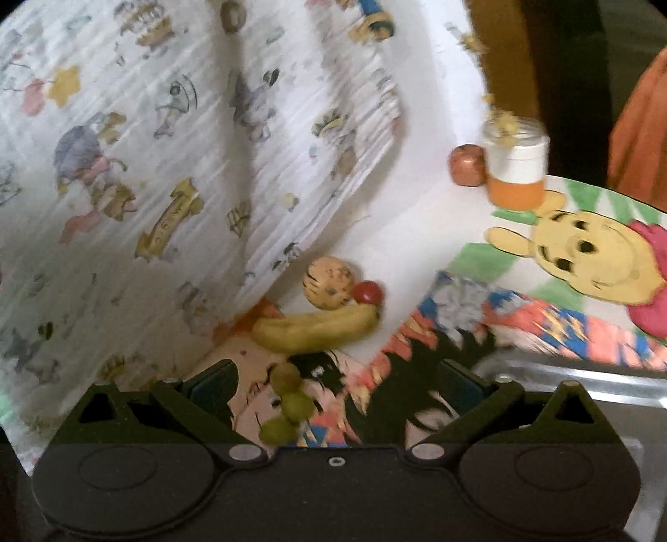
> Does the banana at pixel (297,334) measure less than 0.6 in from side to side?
No
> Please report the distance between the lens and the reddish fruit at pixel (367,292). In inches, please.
11.3 in, roughly.
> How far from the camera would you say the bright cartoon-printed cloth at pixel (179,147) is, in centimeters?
19.4 cm.
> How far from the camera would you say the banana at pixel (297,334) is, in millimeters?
Close to 272 mm.
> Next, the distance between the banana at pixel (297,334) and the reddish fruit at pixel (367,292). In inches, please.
About 2.9 in apart.
